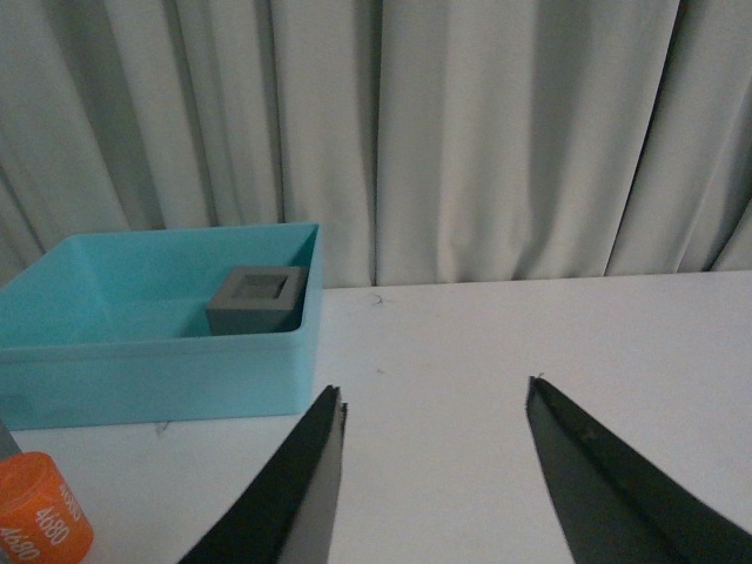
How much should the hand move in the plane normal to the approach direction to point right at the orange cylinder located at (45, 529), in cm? Shift 22.2 cm to the left and 21.5 cm down.
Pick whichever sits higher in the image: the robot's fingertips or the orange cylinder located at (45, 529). The robot's fingertips are higher in the image.
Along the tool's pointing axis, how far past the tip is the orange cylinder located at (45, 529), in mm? Close to 104 mm.
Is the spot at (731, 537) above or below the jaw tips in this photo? In the photo, the spot at (731, 537) is below the jaw tips.
